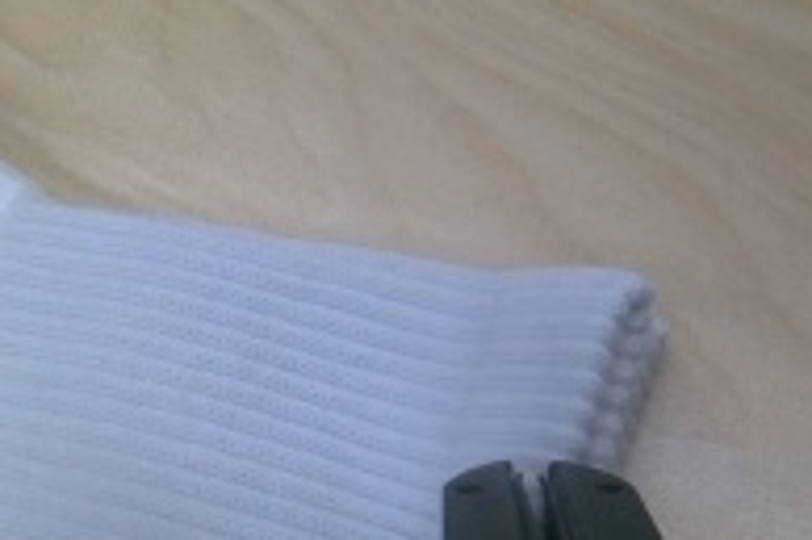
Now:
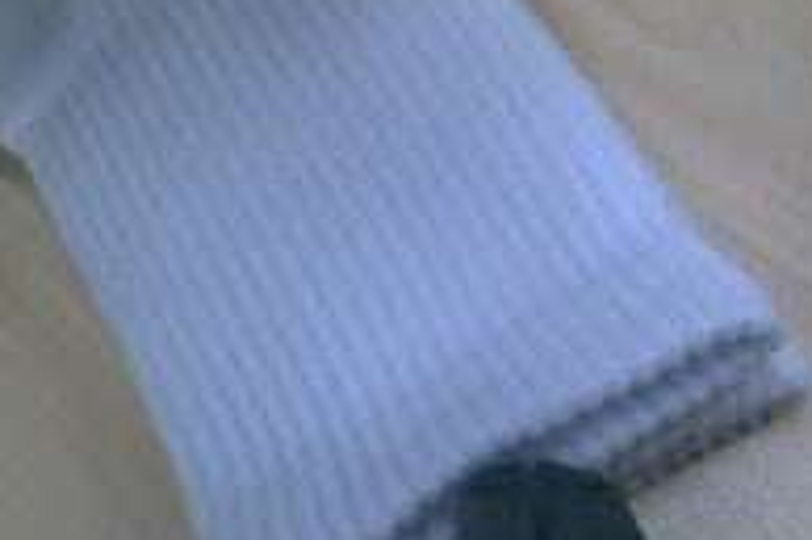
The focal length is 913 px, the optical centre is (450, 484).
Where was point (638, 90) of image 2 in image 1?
[15, 98]
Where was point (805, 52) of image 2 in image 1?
[141, 49]
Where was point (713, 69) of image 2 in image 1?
[73, 73]
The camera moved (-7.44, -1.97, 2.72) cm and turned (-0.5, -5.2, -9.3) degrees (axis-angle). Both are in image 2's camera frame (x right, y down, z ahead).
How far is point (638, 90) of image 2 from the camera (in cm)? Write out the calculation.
Match in image 1: (15, 98)
Lens distortion: small
Corrected for the turn = (15, 98) rotated by (0.5, 5.2, 9.3) degrees = (176, 45)
Disparity in x = 176 - 638 = -462 px
Pixels from centre = 176 - 450 = -274 px
Depth = (focal length × move right - pixels from centre × move ahead) / disparity = (913 × (-7.44) - (-274) × 2.72) / (-462) = (-6792.72 - (-745.28)) / (-462) = -6047.44 / (-462) = 13.1 cm
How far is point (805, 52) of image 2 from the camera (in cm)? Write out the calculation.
Match in image 1: (141, 49)
Lens distortion: small
Corrected for the turn = (141, 49) rotated by (0.5, 5.2, 9.3) degrees = (302, 12)
Disparity in x = 302 - 805 = -503 px
Pixels from centre = 302 - 450 = -148 px
Depth = (focal length × move right - pixels from centre × move ahead) / disparity = (913 × (-7.44) - (-148) × 2.72) / (-503) = (-6792.72 - (-402.56)) / (-503) = -6390.16 / (-503) = 12.7 cm
